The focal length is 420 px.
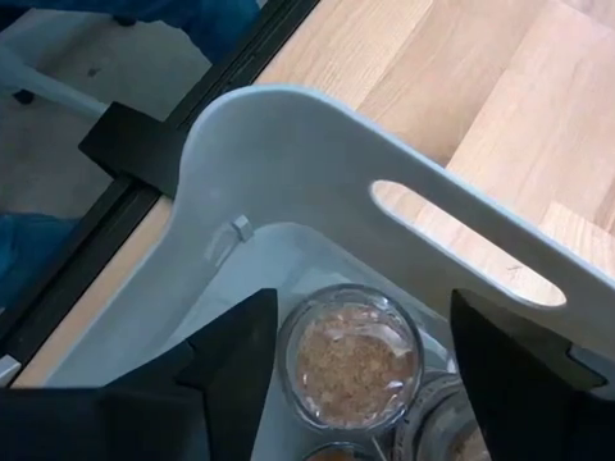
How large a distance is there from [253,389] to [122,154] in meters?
0.129

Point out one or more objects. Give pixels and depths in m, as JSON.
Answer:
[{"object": "pale tray", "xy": [296, 141], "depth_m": 0.111}]

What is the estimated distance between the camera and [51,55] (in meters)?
1.028

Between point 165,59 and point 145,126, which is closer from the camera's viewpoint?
point 145,126

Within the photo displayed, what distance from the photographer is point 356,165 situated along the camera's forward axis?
10.7 cm

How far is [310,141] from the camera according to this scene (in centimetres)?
10.8

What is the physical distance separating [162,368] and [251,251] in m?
0.102

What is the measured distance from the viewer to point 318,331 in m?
0.112

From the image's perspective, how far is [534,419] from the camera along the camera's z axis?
0.225ft

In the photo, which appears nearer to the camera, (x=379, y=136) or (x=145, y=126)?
(x=379, y=136)

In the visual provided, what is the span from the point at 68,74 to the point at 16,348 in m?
1.063

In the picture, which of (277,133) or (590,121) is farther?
(590,121)

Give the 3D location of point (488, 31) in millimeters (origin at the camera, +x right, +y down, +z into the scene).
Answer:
(88, -97, 197)

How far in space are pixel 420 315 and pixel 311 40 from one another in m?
0.132

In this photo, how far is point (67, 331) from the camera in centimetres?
16.1

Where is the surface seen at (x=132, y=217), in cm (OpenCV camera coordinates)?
(-7.1, -0.5, 17.1)

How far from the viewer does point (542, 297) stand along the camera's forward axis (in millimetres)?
166

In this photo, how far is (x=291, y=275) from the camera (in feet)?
0.539
